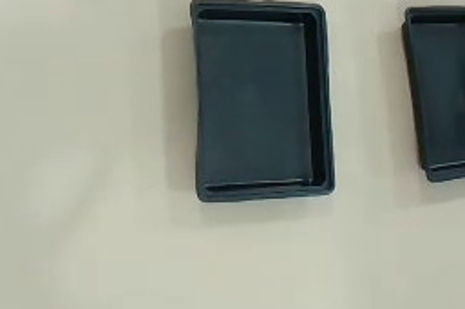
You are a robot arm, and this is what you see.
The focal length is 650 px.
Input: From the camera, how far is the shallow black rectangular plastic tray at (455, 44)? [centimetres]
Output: 72 cm
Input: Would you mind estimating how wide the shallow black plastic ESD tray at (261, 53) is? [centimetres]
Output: 13 cm
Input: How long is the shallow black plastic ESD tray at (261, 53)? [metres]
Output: 0.19 m
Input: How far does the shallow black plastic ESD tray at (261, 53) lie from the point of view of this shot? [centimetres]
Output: 65 cm
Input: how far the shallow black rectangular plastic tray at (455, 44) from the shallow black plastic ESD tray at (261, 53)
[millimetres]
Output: 241 mm
